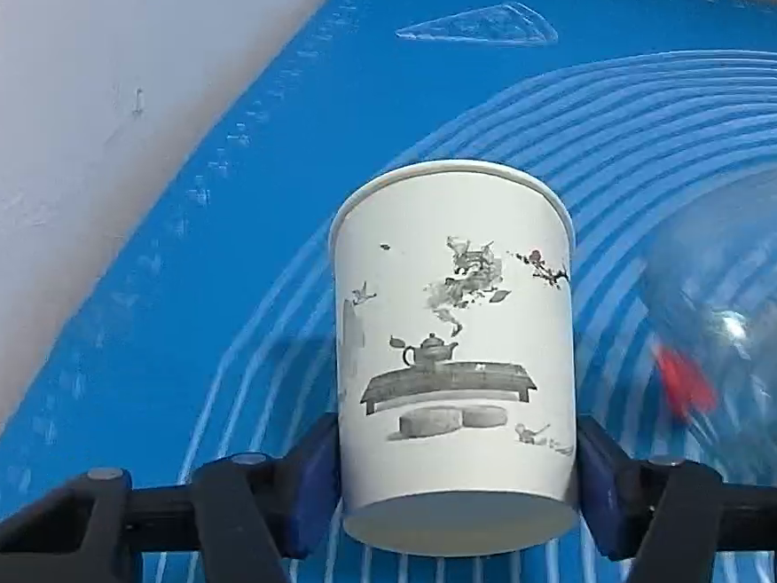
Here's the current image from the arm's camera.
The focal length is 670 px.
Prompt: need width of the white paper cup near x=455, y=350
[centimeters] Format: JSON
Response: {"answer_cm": 5.0}

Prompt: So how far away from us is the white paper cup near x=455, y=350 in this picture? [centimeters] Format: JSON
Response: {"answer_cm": 12.6}

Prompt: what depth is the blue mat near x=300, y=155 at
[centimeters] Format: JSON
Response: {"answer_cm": 27.6}

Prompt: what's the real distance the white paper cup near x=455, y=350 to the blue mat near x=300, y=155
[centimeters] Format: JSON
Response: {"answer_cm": 17.7}

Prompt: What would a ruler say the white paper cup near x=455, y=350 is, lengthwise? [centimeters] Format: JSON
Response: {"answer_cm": 8.7}

